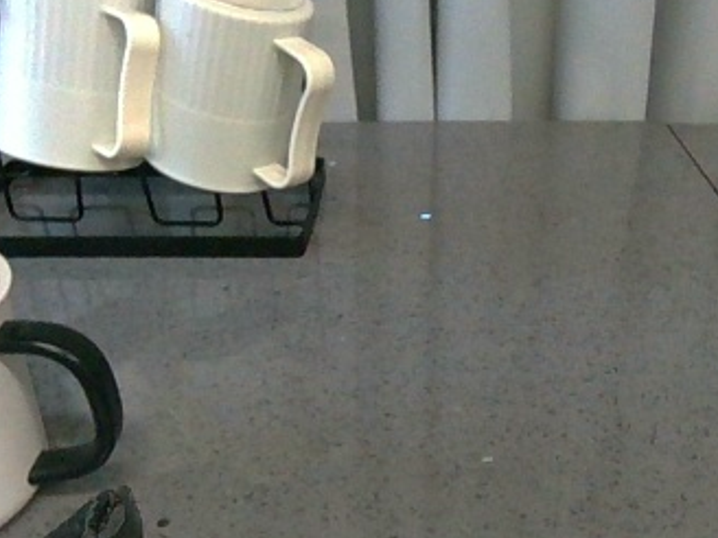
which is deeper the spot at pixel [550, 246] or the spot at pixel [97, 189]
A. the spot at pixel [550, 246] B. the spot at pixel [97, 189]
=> B
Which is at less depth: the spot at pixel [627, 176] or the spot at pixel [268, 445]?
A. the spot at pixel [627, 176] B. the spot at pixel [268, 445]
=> B
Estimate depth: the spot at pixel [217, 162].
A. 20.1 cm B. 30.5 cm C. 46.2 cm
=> C
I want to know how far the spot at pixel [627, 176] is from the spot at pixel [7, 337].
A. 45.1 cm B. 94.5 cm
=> A
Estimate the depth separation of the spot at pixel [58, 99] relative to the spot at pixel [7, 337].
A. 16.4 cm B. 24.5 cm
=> A
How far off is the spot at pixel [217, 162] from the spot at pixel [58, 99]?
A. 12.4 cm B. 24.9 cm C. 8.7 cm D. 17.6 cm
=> C
